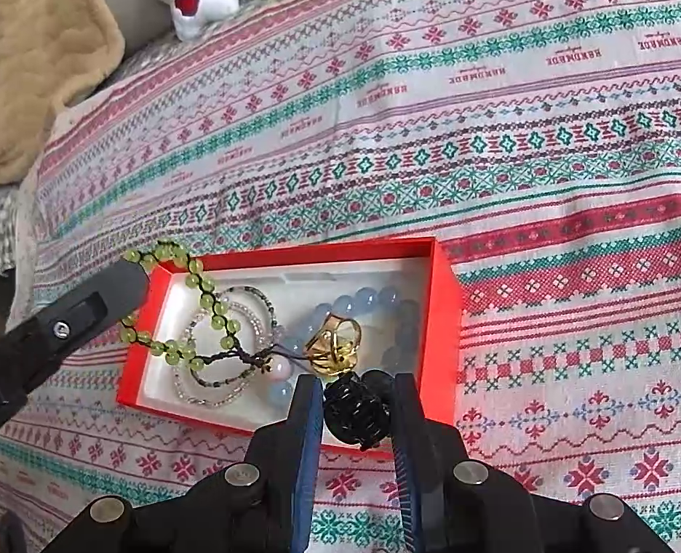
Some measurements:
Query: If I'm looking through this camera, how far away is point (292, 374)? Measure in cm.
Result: Estimated at 21.0 cm.
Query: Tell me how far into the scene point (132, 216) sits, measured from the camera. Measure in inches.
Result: 15.6 in from the camera.
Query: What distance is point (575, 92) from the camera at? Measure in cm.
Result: About 24.4 cm from the camera.
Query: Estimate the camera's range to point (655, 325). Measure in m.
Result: The camera is 0.166 m from point (655, 325).
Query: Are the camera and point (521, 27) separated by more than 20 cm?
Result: Yes.
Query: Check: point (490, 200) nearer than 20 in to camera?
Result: Yes.
